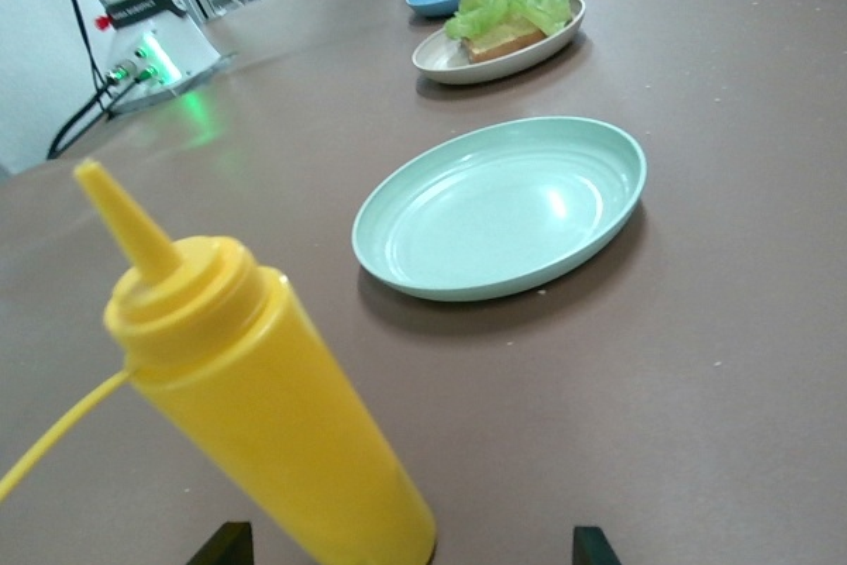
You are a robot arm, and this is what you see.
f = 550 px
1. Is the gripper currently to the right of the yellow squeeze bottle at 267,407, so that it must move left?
yes
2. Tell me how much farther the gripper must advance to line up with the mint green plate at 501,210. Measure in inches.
9.1 inches
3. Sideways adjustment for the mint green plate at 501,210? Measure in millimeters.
right: 45 millimeters
